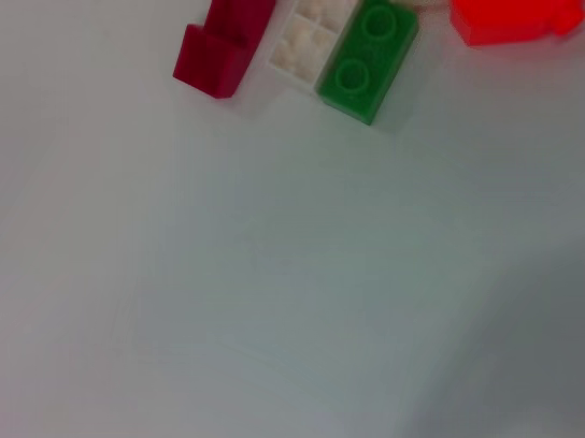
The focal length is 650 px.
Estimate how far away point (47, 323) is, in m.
0.20
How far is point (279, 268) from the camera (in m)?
0.19
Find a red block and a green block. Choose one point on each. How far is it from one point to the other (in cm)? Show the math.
Red block: at (218, 48), depth ≈ 18.5 cm
Green block: at (367, 63), depth ≈ 18.1 cm
Gap across the image ≈ 4.2 cm
Depth gap = 18.5 - 18.1 = 0.4 cm
Straight-line distance = √(gap across the image² + depth gap²) = √(4.2² + 0.4²) = 4.2 cm
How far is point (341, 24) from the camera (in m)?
0.18
